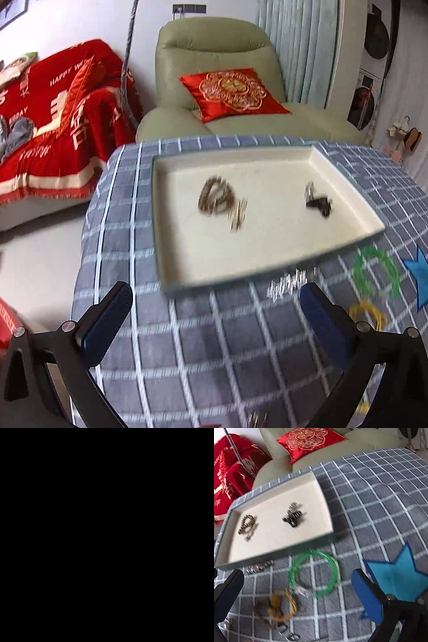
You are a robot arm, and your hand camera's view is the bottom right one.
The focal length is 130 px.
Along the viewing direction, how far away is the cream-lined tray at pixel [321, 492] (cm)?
24.7 cm

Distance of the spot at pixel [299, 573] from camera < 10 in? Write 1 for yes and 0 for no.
1

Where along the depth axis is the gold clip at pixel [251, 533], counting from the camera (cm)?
28.2 cm

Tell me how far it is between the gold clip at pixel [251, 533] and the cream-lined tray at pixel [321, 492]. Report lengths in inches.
7.7 in

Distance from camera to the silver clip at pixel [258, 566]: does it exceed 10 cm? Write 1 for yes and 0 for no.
1

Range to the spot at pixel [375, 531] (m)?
0.202 m

